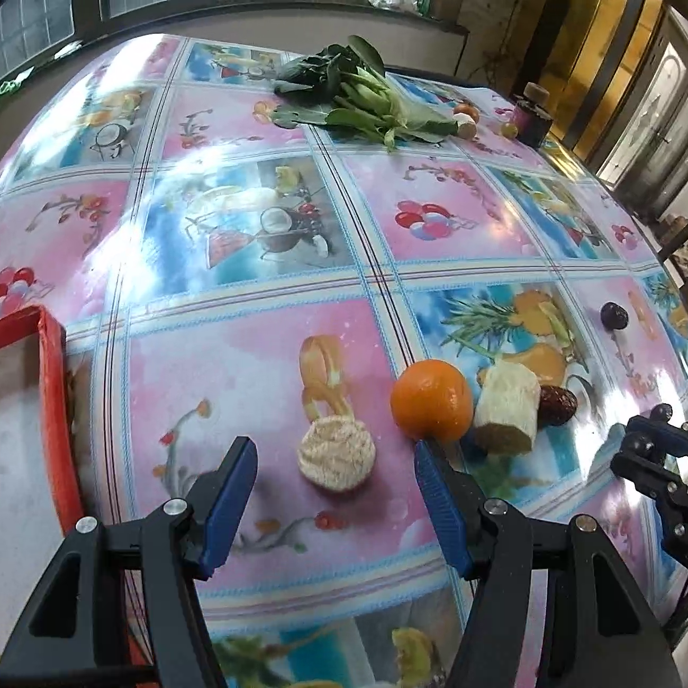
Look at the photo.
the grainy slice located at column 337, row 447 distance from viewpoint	4.5 inches.
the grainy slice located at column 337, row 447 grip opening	1.1 inches.
